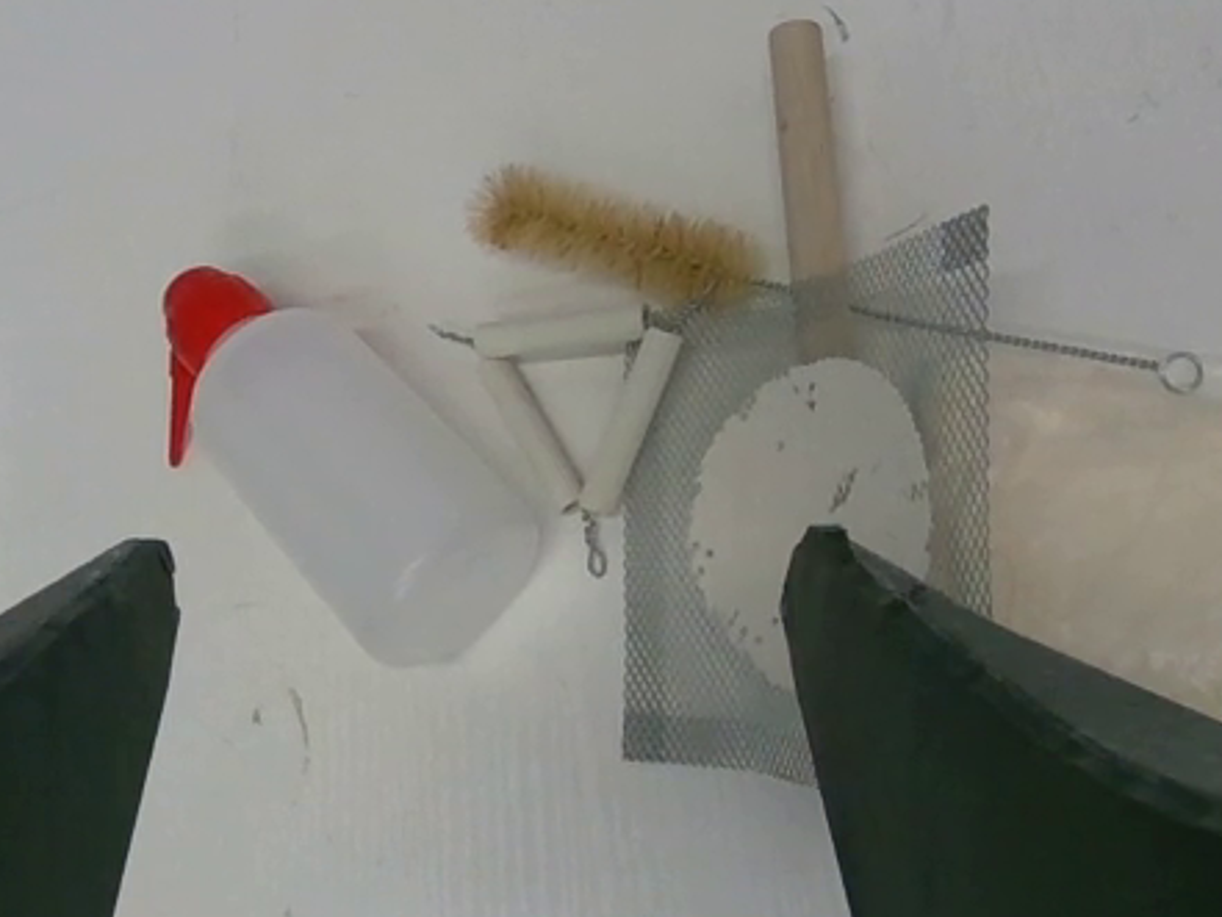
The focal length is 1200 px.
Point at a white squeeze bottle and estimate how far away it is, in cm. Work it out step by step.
Location: (403, 527)
Edges: (263, 523), (401, 379)
Apparent size = sqrt((401 - 263)^2 + (523 - 379)^2) = 199 px
Physical size ≈ 5.7 cm
Depth = focal length * physical size / apparent size = 1200 * 5.7 / 199 = 34.4 cm
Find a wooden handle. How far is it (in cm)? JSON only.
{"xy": [802, 78], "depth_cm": 32.3}
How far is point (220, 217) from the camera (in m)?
0.438
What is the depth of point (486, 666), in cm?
35.2
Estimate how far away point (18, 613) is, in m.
0.114
